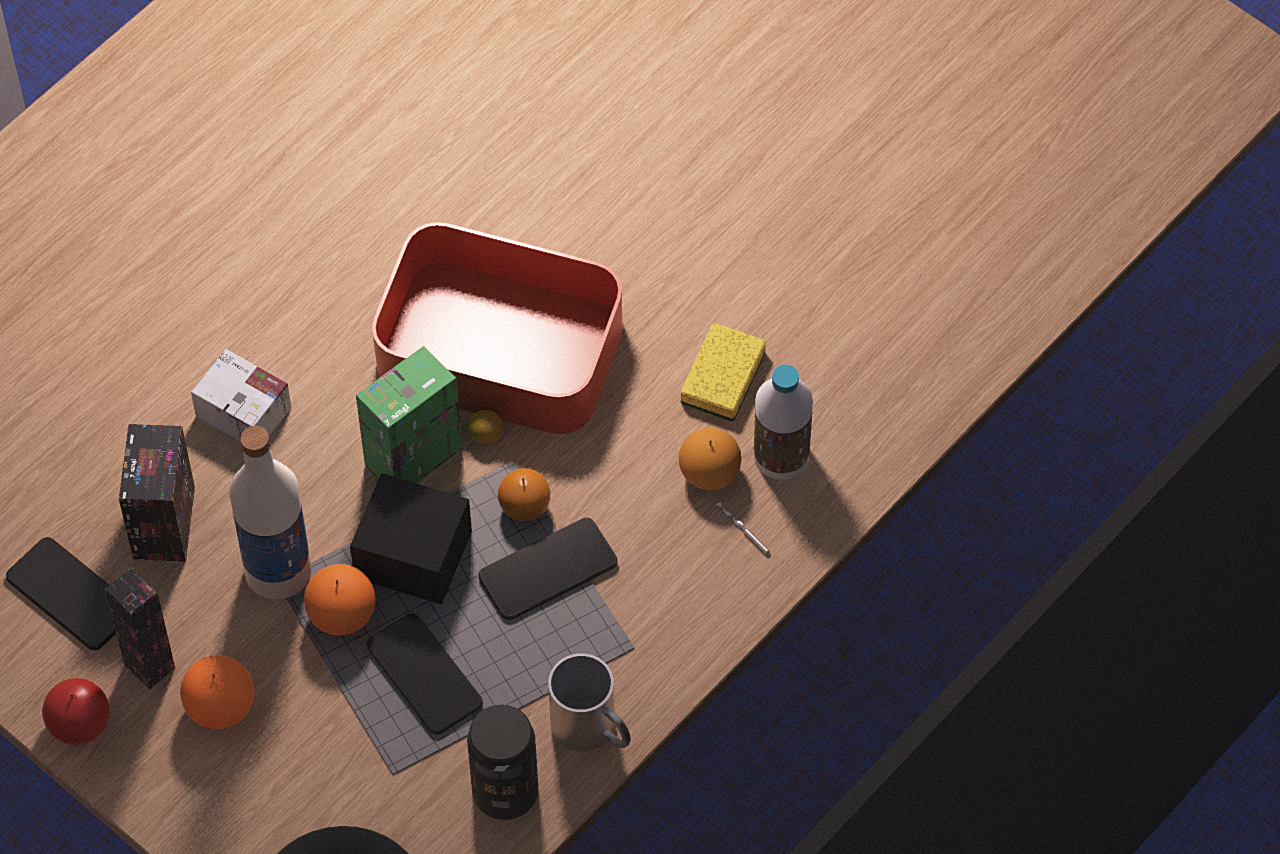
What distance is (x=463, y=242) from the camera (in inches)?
184.78

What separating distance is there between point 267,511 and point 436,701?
294 mm

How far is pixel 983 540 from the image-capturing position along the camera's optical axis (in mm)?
5405

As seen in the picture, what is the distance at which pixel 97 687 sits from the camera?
441.0 cm

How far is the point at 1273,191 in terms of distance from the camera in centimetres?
568.6

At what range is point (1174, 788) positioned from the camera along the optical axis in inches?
201.70

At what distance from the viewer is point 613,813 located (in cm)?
520.4

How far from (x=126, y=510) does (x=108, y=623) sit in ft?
0.462

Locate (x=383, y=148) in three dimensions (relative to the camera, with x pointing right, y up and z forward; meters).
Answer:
(-0.311, 0.337, 4.832)

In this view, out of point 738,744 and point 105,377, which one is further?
point 738,744

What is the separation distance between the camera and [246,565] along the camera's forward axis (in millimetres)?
4481

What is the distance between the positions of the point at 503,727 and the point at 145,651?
1.388 feet

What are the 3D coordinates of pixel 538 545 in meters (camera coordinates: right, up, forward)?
(-0.116, -0.135, 4.544)

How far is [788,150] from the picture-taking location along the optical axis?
190.05 inches

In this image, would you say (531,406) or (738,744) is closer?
(531,406)

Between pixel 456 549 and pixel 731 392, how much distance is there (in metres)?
0.380
